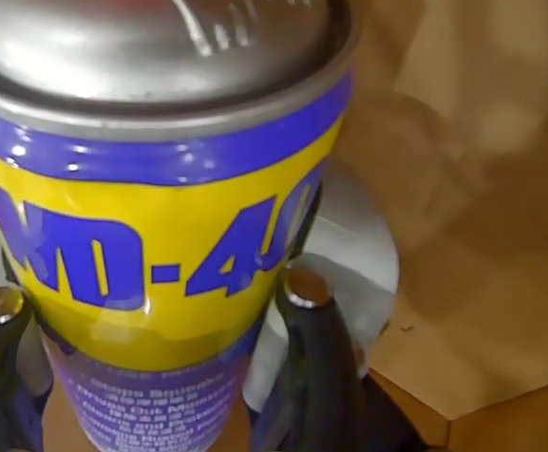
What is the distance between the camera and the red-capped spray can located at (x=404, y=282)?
No red-capped spray can visible.
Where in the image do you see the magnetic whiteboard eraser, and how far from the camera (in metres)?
No magnetic whiteboard eraser in this image.
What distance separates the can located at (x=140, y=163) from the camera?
0.055 m.
